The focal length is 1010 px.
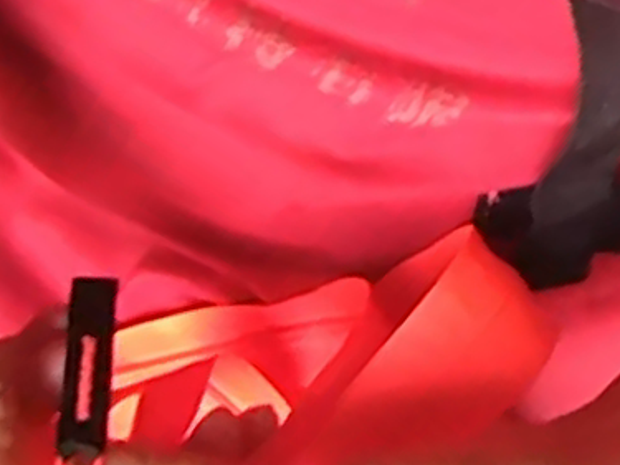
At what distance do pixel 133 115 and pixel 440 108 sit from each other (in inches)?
3.10

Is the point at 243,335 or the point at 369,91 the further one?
the point at 243,335

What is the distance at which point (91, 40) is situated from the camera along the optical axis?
250mm

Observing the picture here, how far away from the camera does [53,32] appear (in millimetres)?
252

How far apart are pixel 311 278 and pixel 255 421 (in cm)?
7.3

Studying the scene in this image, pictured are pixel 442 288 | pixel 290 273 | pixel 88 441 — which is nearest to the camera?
pixel 88 441

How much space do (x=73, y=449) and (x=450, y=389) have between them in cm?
9.2

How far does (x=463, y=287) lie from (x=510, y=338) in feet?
0.056

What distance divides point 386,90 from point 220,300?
0.111 m

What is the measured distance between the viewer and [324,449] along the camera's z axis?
0.249m

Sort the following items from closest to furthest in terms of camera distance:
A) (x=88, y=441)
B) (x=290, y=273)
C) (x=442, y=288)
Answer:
(x=88, y=441), (x=442, y=288), (x=290, y=273)

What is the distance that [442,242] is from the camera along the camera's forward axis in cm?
30.2

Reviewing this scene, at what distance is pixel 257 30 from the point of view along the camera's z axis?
241 millimetres

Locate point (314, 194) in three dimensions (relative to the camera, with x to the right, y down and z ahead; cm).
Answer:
(0.1, -1.0, 26.6)

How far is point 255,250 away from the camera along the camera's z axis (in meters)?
0.309

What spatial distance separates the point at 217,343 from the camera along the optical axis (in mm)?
339

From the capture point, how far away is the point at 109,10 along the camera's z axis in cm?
24.5

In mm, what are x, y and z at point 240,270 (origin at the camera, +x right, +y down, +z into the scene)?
(-22, 12, 313)

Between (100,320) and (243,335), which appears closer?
(100,320)

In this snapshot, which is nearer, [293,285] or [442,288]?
[442,288]

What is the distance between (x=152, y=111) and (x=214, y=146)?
18 mm

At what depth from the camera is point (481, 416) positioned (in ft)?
0.812

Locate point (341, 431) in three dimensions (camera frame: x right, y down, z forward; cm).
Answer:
(0.8, 4.9, 25.0)
